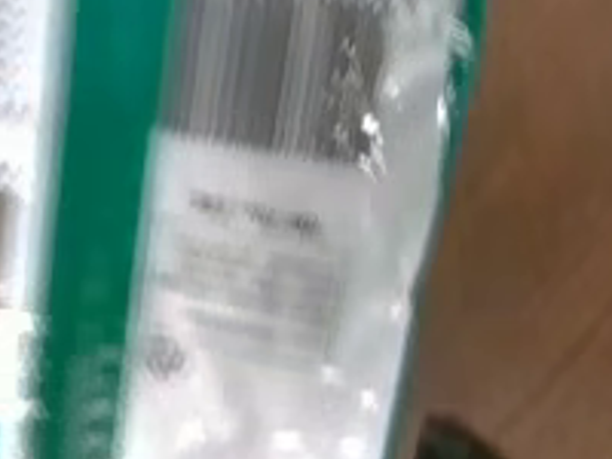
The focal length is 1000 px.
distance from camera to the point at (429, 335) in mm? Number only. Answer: 204
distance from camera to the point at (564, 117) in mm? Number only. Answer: 192
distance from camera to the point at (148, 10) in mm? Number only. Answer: 167
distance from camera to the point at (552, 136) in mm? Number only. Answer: 193
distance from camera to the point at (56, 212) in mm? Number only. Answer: 177
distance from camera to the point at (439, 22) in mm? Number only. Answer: 172
